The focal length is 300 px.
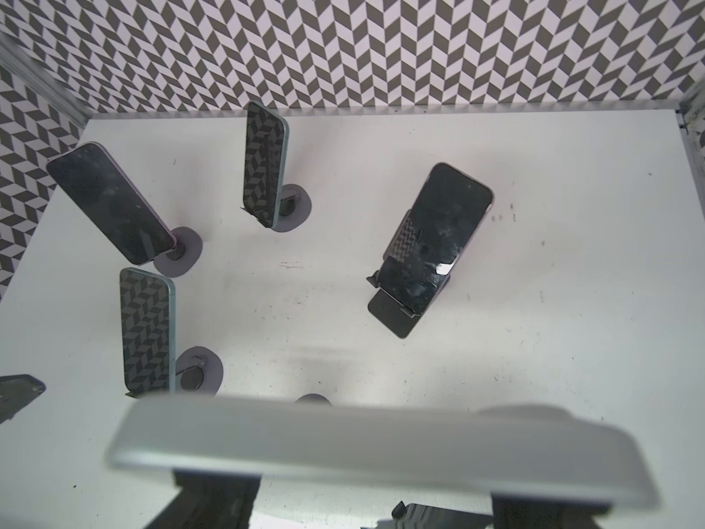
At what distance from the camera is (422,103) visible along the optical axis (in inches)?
21.10

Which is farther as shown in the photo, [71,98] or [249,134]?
[71,98]

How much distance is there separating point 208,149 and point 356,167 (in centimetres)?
29.8

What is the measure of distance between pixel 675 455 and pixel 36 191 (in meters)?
1.084

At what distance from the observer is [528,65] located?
0.461 meters

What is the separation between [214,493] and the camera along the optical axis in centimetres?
7.0

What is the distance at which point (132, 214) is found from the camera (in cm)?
41.5

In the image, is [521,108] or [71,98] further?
[71,98]

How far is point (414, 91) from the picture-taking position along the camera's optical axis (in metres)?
0.516

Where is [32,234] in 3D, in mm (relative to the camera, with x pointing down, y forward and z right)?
(-53, 582, -627)

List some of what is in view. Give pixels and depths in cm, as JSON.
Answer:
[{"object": "phone", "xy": [435, 243], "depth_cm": 31.6}]

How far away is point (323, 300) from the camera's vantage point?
1.464ft

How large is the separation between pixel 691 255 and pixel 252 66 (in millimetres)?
721

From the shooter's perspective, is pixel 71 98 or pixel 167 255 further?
pixel 71 98

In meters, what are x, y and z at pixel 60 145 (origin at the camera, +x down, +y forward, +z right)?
(-0.230, 0.622, -0.607)

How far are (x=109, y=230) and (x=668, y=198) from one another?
817 millimetres

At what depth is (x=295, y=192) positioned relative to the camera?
51.8cm

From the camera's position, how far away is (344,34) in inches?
17.79
